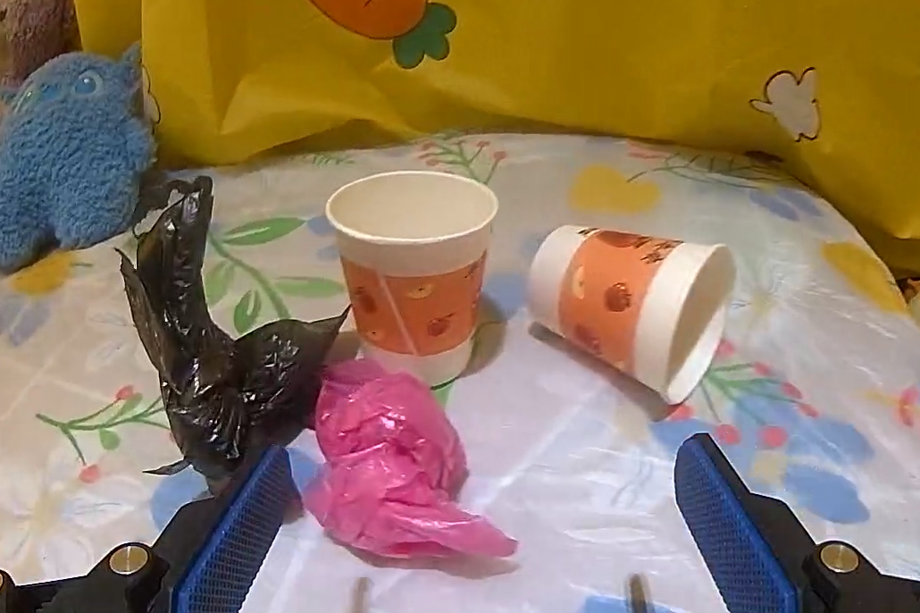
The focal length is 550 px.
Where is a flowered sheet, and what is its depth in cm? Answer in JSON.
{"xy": [573, 435], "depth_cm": 22.4}
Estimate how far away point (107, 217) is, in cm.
35.8
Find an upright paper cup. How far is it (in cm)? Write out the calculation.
Pixel: (413, 274)
Opposite edges: (341, 264), (480, 288)
Apparent size = sqrt((480 - 341)^2 + (288 - 264)^2) = 141 px
True size: about 5.7 cm
Depth = focal length * true size / apparent size = 550 * 5.7 / 141 = 22.2 cm
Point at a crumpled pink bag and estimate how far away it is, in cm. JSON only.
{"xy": [395, 462], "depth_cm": 16.4}
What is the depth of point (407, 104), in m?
0.456
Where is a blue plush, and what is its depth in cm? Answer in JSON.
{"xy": [60, 163], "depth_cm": 33.5}
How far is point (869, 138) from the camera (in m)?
0.350
